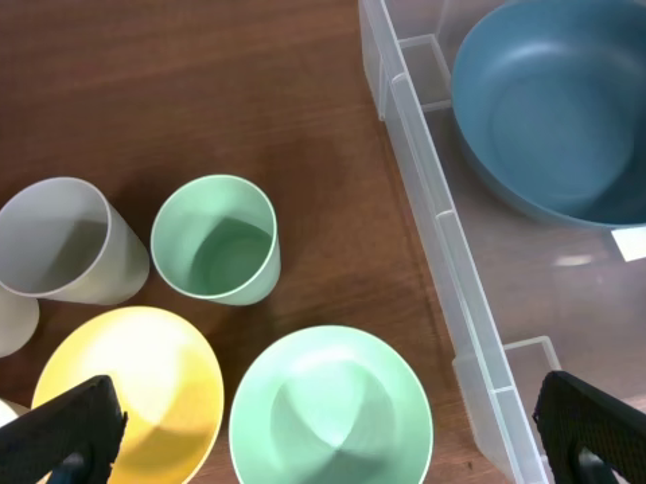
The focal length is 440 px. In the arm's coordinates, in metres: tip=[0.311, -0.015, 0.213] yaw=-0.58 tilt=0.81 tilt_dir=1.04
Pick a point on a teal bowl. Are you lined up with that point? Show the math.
Teal bowl: at (330, 412)
Where the gripper would land if lowered straight down: (347, 402)
Offset right in the image: about -0.011 m
Offset up in the image: about -0.006 m
Image right, in the arm's axes = (cos(yaw), sin(yaw)) = (cos(-0.58), sin(-0.58)) = (0.836, -0.548)
Image up, in the arm's axes = (-sin(yaw), cos(yaw)) = (0.548, 0.836)
Move = offset right * image right + offset up * image up = -0.011 * (0.836, -0.548) + (-0.006) * (0.548, 0.836) = (-0.012, 0.001) m
New position = tip + move = (0.311, -0.015) + (-0.012, 0.001) = (0.299, -0.014) m
Length of the move = sqrt((-0.012)^2 + 0.001^2) = 0.012 m
Lined up (within 0.02 m)? 0.012 < 0.02, so yes
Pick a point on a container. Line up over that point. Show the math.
Container: at (584, 288)
Where the gripper would land if lowered straight down: (347, 402)
Offset right in the image: about 0.178 m
Offset up in the image: about 0.081 m
Image right, in the arm's axes = (cos(yaw), sin(yaw)) = (cos(-0.58), sin(-0.58)) = (0.836, -0.548)
Image up, in the arm's axes = (-sin(yaw), cos(yaw)) = (0.548, 0.836)
Move = offset right * image right + offset up * image up = 0.178 * (0.836, -0.548) + 0.081 * (0.548, 0.836) = (0.193, -0.030) m
New position = tip + move = (0.311, -0.015) + (0.193, -0.030) = (0.504, -0.045) m
Length of the move = sqrt(0.193^2 + (-0.030)^2) = 0.195 m
Already lined up (within 0.02 m)? 0.195 >= 0.02, so no
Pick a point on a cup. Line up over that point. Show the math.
Cup: at (214, 246)
Where the gripper would land if lowered straight down: (347, 402)
Offset right in the image: about -0.100 m
Offset up in the image: about 0.111 m
Image right, in the arm's axes = (cos(yaw), sin(yaw)) = (cos(-0.58), sin(-0.58)) = (0.836, -0.548)
Image up, in the arm's axes = (-sin(yaw), cos(yaw)) = (0.548, 0.836)
Move = offset right * image right + offset up * image up = -0.100 * (0.836, -0.548) + 0.111 * (0.548, 0.836) = (-0.023, 0.148) m
New position = tip + move = (0.311, -0.015) + (-0.023, 0.148) = (0.288, 0.133) m
Length of the move = sqrt((-0.023)^2 + 0.148^2) = 0.150 m
Already lined up (within 0.02 m)? 0.150 >= 0.02, so no
